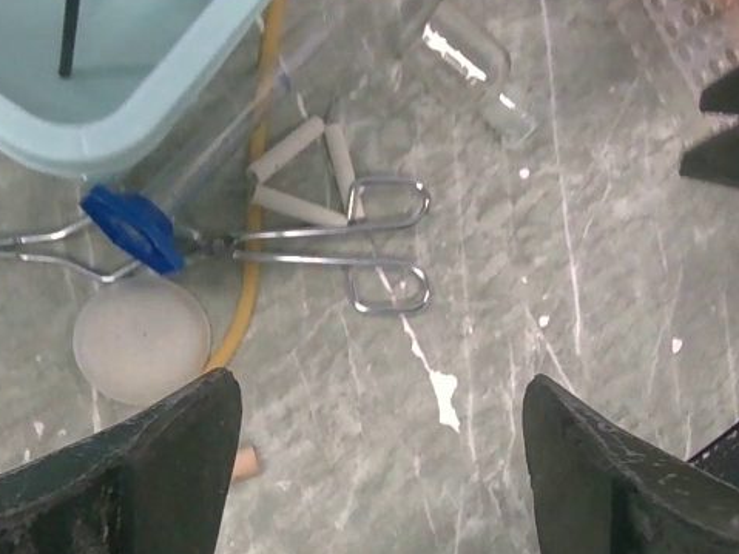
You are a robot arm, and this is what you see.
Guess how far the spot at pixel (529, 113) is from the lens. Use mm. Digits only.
412
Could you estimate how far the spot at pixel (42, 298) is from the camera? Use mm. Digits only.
332
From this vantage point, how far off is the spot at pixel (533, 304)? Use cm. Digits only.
41.5
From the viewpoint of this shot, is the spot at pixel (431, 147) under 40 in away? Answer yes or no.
yes
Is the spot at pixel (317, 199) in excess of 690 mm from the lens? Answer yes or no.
no
